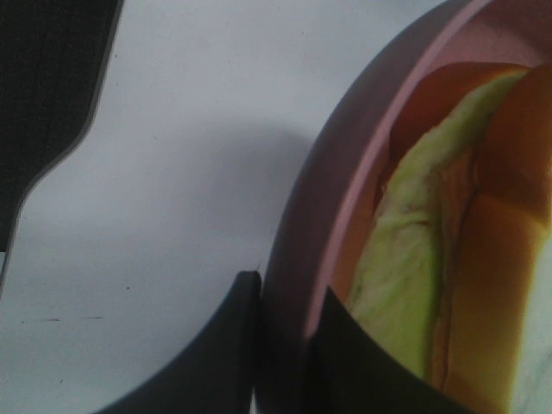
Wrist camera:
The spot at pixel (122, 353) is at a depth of 28.7 cm.
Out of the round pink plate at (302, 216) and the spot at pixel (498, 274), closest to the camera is the round pink plate at (302, 216).
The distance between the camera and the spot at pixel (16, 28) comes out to 22.2 cm.
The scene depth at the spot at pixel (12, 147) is 23.2 cm.
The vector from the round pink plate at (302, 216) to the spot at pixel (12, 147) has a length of 20.4 cm.
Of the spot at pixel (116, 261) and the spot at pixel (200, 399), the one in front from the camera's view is the spot at pixel (200, 399).
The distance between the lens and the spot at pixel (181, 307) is 30.4 cm.
